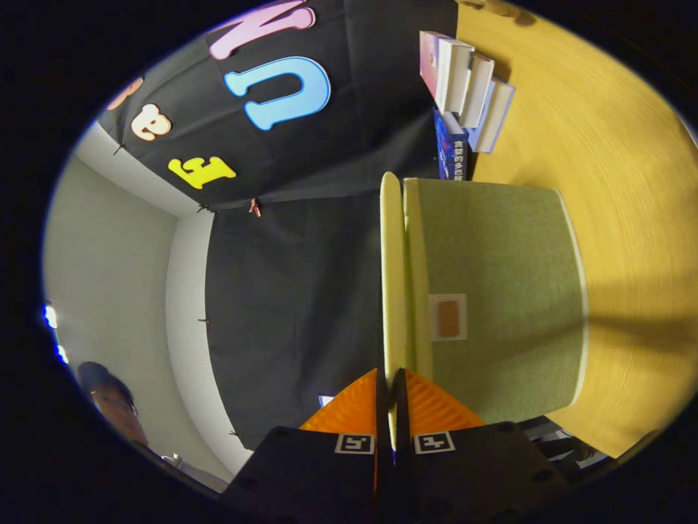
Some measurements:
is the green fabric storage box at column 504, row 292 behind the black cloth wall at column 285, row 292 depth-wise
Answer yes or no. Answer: No.
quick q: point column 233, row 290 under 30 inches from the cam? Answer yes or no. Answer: No.
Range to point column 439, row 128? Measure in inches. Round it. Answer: 17 inches.
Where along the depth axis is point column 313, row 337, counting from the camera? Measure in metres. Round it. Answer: 1.03 metres.
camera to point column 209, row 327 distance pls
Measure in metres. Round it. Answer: 1.23 metres.
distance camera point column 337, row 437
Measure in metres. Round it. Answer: 0.06 metres.
